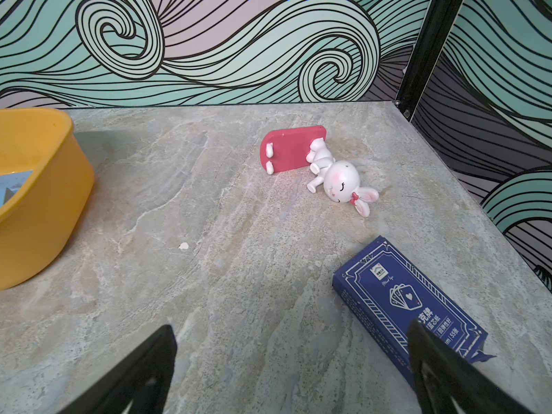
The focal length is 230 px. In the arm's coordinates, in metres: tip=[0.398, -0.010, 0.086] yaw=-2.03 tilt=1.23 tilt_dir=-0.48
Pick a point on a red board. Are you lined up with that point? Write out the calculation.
Red board: at (291, 150)
Spot straight below the gripper: (278, 378)
Error right in the picture ≈ 0.009 m
Error up in the picture ≈ 0.201 m
Picture right, in the arm's axes = (cos(yaw), sin(yaw)) = (cos(-2.03), sin(-2.03)) = (-0.443, -0.896)
Picture up, in the arm's axes = (-sin(yaw), cos(yaw)) = (0.896, -0.443)
Move = error right × picture right + error up × picture up = 0.009 × (-0.443, -0.896) + 0.201 × (0.896, -0.443) = (0.176, -0.097) m
Target = tip + move = (0.398, -0.010) + (0.176, -0.097) = (0.574, -0.107) m
Distance to move = √(0.176² + (-0.097)²) = 0.201 m
Lined up (within 0.02 m)? 0.201 ≥ 0.02, so no
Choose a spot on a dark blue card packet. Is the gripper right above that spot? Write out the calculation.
Dark blue card packet: at (404, 297)
Spot straight below the gripper: (278, 378)
Error right in the picture ≈ 0.093 m
Error up in the picture ≈ 0.046 m
Picture right, in the arm's axes = (cos(yaw), sin(yaw)) = (cos(-2.03), sin(-2.03)) = (-0.443, -0.896)
Picture up, in the arm's axes = (-sin(yaw), cos(yaw)) = (0.896, -0.443)
Move = error right × picture right + error up × picture up = 0.093 × (-0.443, -0.896) + 0.046 × (0.896, -0.443) = (0.000, -0.104) m
Target = tip + move = (0.398, -0.010) + (0.000, -0.104) = (0.398, -0.114) m
Distance to move = √(0.000² + (-0.104)²) = 0.104 m
Lined up (within 0.02 m)? 0.104 ≥ 0.02, so no
